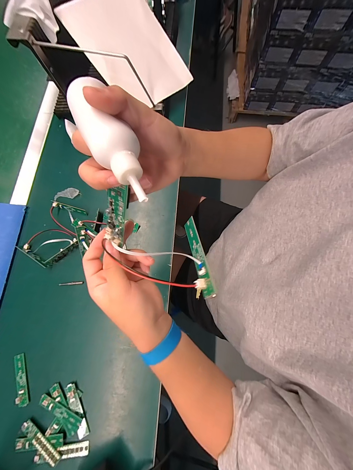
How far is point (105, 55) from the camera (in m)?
0.342
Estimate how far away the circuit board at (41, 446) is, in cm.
30.2
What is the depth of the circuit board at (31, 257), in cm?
37.6
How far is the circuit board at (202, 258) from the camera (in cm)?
17.5
